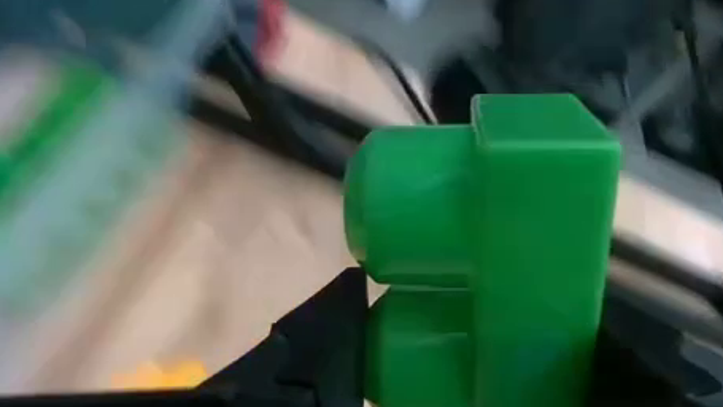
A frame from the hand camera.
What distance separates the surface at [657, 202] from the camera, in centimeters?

Approx. 58.9 cm

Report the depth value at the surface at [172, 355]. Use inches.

Approx. 13.6 in

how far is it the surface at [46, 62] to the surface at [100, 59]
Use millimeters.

Approx. 40 mm

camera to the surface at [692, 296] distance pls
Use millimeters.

Approx. 506 mm

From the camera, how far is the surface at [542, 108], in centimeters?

Approx. 8.5 cm

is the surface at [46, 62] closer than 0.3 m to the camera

No

